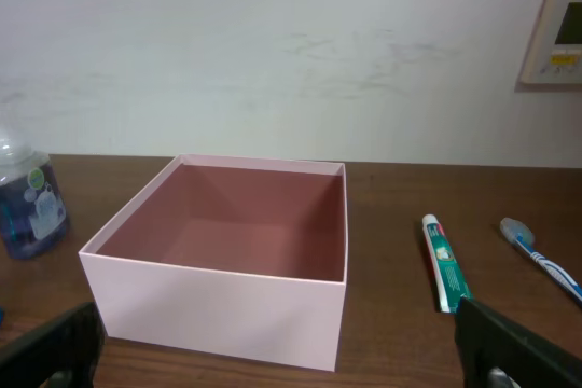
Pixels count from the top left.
Prompt: Sideways move to line up with the bottle, please. [centimetres] Count right as positive.
Response: -26.5

Prompt: How far do the arm's fingertips sit from the soap box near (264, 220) (centimetres)?
Response: 34.4

Prompt: What distance along the pointing axis separates the jaws from the bottle (centimetres)?
Response: 26.0

